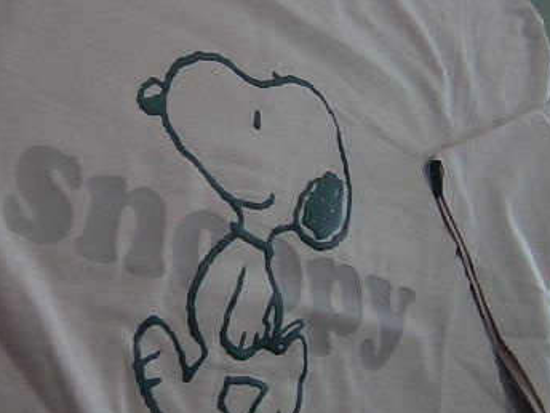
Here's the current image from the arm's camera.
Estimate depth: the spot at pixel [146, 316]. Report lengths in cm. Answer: 27.9 cm
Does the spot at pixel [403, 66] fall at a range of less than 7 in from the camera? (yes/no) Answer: no
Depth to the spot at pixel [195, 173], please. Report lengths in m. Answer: 0.305 m
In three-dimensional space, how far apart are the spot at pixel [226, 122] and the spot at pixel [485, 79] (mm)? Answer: 209 mm
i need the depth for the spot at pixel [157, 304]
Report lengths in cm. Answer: 28.3 cm
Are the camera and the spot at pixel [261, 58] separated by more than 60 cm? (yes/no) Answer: no
